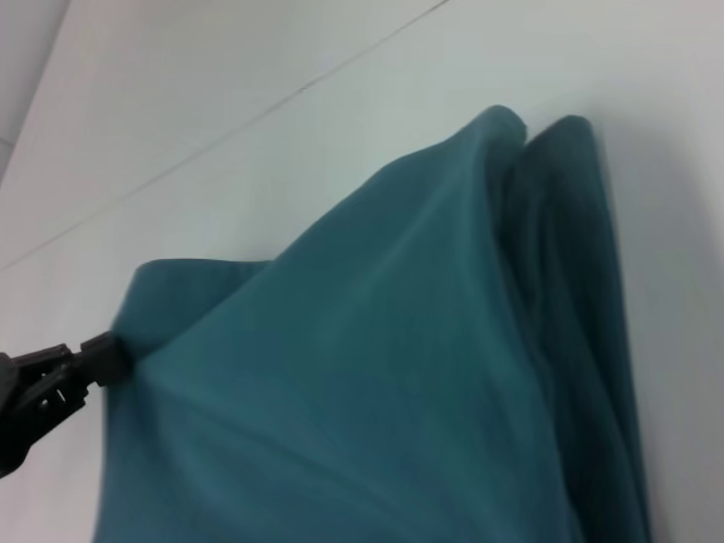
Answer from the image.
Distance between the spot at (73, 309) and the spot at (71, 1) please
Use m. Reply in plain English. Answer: As the crow flies, the spot at (73, 309) to the spot at (71, 1) is 0.65 m.
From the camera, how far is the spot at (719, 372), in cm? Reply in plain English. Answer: The spot at (719, 372) sits 23 cm from the camera.
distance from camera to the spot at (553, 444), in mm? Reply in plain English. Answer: From the viewpoint of this photo, the spot at (553, 444) is 230 mm away.
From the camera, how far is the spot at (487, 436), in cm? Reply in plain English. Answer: The distance between the lens and the spot at (487, 436) is 24 cm.
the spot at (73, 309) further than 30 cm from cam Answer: Yes.
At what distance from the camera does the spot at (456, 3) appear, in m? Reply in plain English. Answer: From where the picture was taken, the spot at (456, 3) is about 0.40 m away.
